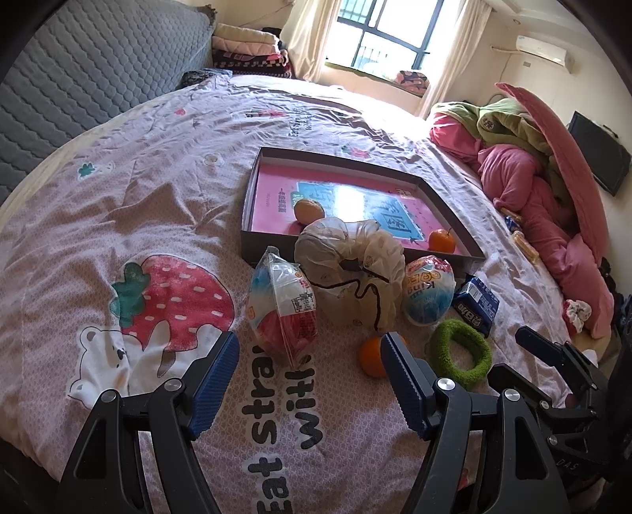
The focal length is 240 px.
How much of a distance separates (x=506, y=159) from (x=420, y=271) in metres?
0.744

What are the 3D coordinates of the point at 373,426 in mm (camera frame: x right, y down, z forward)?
(44, 112, 146)

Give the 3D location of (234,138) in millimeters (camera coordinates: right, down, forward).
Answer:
(-149, -256, 403)

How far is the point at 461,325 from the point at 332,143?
461mm

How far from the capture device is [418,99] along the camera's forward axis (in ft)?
7.512

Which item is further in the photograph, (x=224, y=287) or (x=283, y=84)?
(x=283, y=84)

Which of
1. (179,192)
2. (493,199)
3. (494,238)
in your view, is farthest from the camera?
(493,199)

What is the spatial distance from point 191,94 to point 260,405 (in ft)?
2.884

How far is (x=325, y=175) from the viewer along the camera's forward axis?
1.253 feet

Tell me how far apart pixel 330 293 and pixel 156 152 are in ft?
1.253

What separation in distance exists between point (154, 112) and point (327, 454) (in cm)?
76.6

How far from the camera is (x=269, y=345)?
0.151m

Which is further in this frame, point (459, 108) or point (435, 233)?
point (459, 108)

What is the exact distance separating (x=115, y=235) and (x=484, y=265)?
0.521 metres

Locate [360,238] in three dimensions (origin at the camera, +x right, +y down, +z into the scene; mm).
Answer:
(38, -26, 190)

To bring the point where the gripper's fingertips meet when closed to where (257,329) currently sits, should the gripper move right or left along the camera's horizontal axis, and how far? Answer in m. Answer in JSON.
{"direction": "left", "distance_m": 0.035}

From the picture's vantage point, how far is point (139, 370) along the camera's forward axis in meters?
0.134

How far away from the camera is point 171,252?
199mm

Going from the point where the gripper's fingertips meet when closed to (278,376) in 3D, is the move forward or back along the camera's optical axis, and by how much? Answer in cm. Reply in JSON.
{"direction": "forward", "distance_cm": 3.4}

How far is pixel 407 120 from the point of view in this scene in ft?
3.268

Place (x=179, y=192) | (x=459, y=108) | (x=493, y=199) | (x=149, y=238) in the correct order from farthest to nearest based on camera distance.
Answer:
(x=459, y=108), (x=493, y=199), (x=179, y=192), (x=149, y=238)

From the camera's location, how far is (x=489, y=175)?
61.7 centimetres

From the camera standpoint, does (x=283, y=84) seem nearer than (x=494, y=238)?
No

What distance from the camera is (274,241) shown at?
0.212m

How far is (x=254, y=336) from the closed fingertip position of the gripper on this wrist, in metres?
0.048

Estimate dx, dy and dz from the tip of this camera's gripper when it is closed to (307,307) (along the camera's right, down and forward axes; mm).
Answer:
(-3, -12, 24)

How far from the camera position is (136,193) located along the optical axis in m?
0.244
